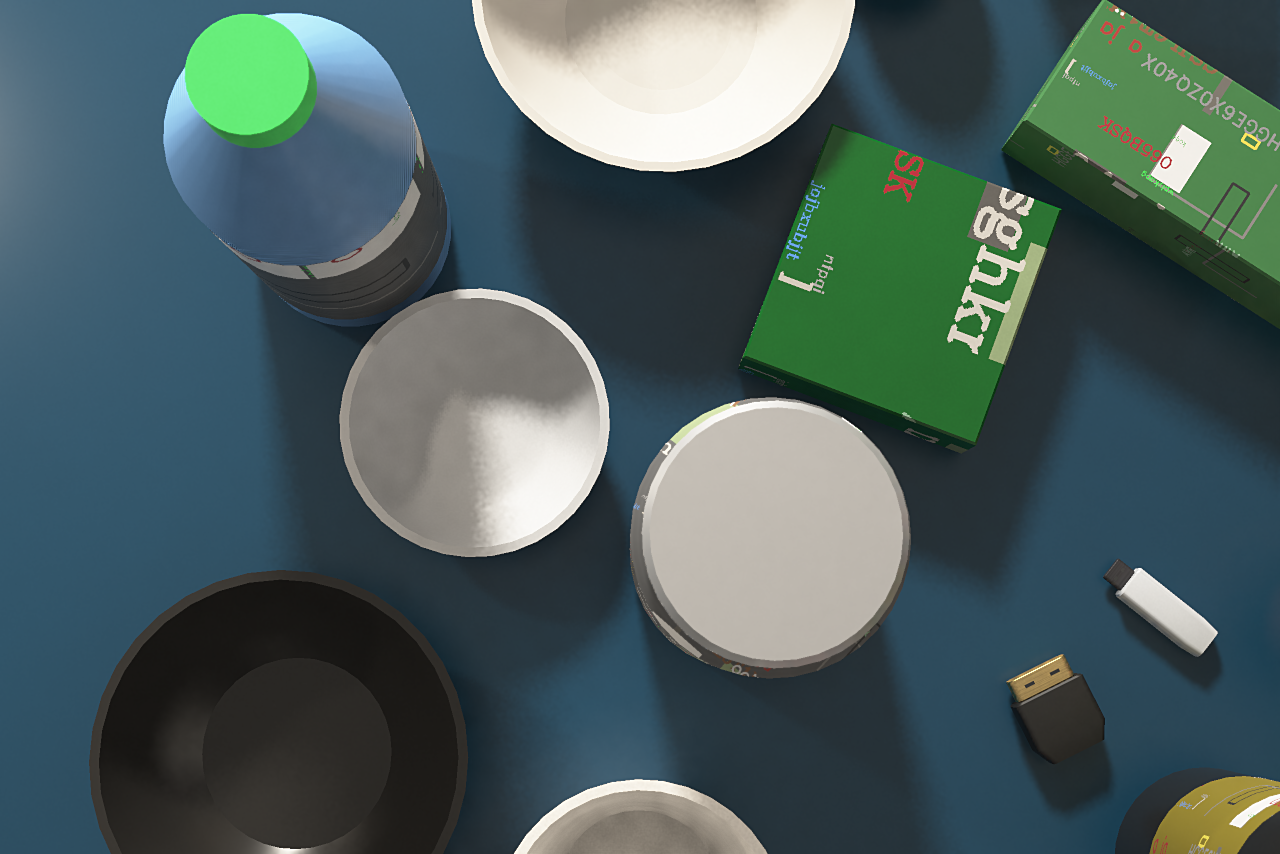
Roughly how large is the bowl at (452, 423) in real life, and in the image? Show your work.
Real size ≈ 8.5 cm
Endpoints: (340, 423), (608, 423)
Apparent size = 608 − 340 = 268 px
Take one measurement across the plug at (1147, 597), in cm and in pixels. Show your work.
Real size ≈ 4.0 cm
Endpoints: (1110, 568), (1208, 645)
Apparent size = √((1208 − 1110)² + (645 − 568)²) = 125 px
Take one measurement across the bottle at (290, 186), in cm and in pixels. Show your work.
Real size ≈ 6.4 cm
Endpoints: (229, 248), (397, 80)
Apparent size = √((397 − 229)² + (248 − 80)²) = 238 px
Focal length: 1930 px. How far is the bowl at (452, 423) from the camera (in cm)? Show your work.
Depth = focal length × real size / apparent size = 1930 × 8.5 / 268 = 61.2 cm
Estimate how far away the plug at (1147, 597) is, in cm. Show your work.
Depth = focal length × real size / apparent size = 1930 × 4.0 / 125 = 61.8 cm
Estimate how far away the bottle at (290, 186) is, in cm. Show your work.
Depth = focal length × real size / apparent size = 1930 × 6.4 / 238 = 51.9 cm
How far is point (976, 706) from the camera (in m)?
0.631
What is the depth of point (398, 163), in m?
0.518
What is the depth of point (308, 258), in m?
0.527
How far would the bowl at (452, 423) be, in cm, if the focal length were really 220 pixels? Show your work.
Depth = focal length × real size / apparent size = 220 × 8.5 / 268 = 7.0 cm
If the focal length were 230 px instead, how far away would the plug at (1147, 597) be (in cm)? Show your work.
Depth = focal length × real size / apparent size = 230 × 4.0 / 125 = 7.4 cm
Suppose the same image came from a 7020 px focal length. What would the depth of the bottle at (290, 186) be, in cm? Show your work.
Depth = focal length × real size / apparent size = 7020 × 6.4 / 238 = 188.8 cm
